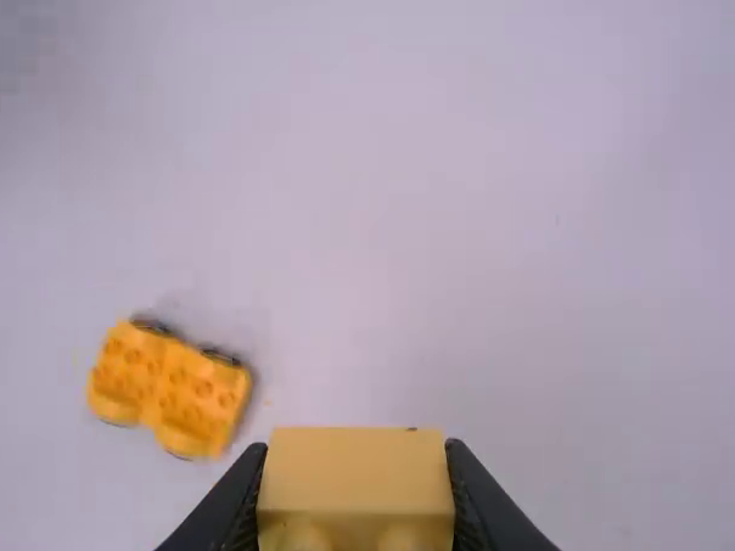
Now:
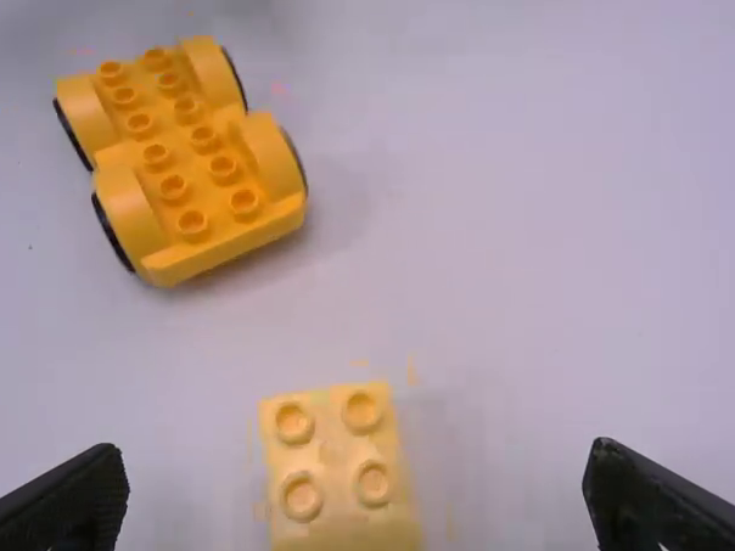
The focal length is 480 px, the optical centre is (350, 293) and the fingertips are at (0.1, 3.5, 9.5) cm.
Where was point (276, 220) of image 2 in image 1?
[242, 398]
